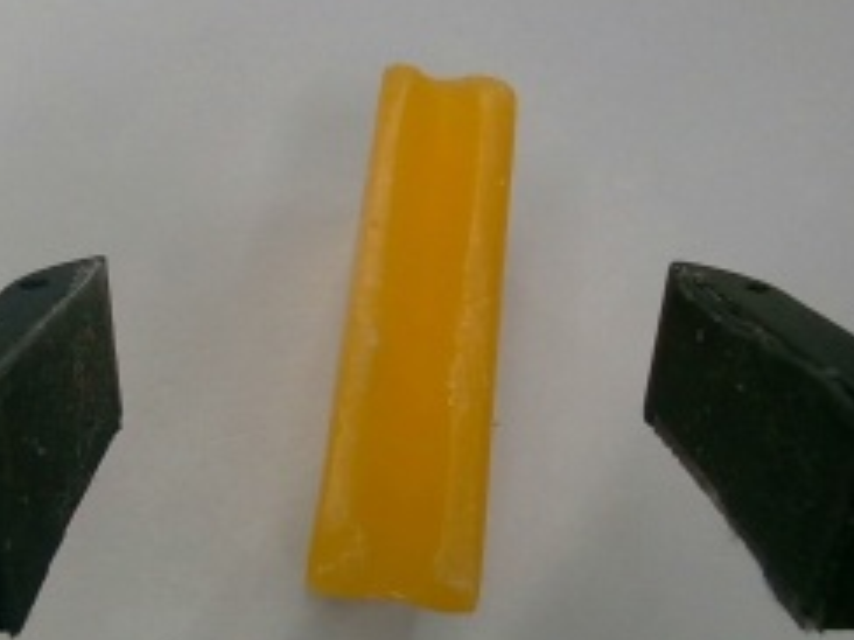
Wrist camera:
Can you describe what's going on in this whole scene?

A yellow-orange, slightly waxy-looking piece lies on a plain pale grey surface. Two dark, worn gripper fingers come in from the left and right edges, with the piece between them in view. Nothing else stands out around it.

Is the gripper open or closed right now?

It's open.

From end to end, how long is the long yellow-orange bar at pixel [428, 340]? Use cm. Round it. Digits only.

11

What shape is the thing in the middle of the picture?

It is a long, narrow bar with raised rounded edges and a shallow groove running along its length.

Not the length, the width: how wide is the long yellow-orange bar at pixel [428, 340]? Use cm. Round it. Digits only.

3

